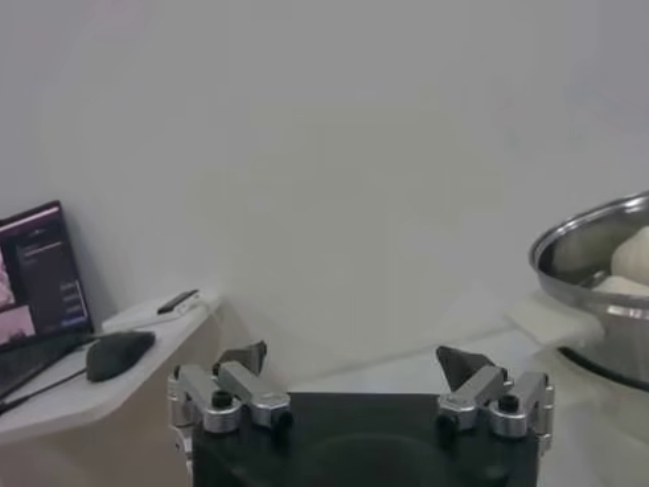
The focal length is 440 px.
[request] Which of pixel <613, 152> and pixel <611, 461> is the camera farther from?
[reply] pixel <613, 152>
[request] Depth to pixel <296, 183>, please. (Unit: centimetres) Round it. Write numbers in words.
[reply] seventy-four centimetres
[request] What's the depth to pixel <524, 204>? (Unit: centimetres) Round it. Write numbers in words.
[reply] sixty-eight centimetres
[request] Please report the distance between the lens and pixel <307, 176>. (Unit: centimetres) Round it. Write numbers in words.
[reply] seventy-three centimetres
